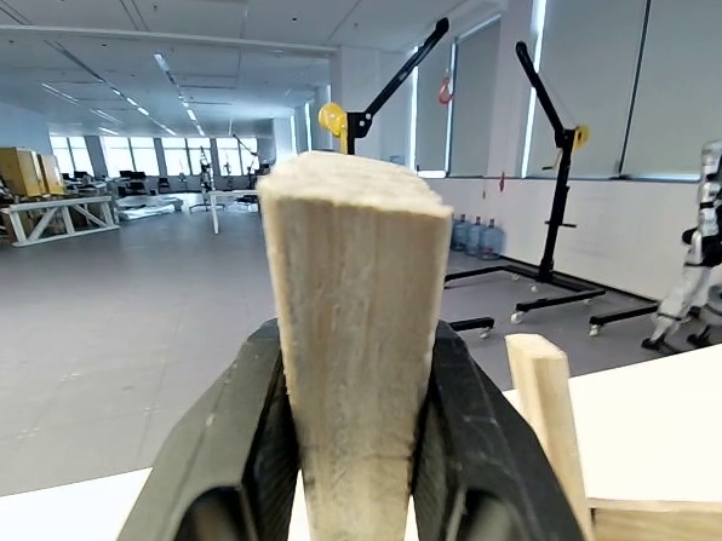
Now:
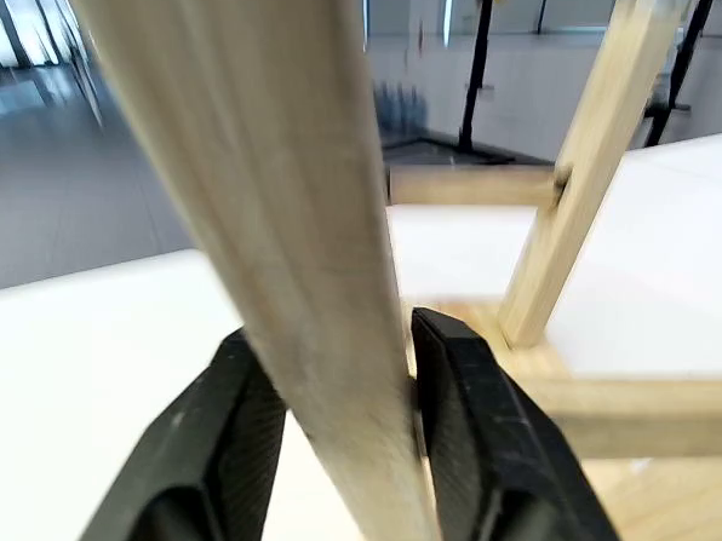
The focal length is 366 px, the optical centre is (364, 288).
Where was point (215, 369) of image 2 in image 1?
on the gripper
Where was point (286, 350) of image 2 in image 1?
moved
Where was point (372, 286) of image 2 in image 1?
moved
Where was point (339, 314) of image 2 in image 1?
moved
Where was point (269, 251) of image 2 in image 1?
moved
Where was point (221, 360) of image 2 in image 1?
on the gripper
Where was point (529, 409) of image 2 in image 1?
on the gripper
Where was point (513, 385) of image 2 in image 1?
on the gripper
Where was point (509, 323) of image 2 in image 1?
out of view
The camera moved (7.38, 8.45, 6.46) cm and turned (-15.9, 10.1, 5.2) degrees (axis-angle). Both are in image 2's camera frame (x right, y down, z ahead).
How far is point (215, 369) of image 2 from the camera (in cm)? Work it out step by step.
Match in image 1: it moves with the camera, so can't triangulate
Depth ≈ 6.7 cm
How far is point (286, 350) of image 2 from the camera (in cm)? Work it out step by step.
Match in image 1: it moved, so can't triangulate
Depth ≈ 6.3 cm
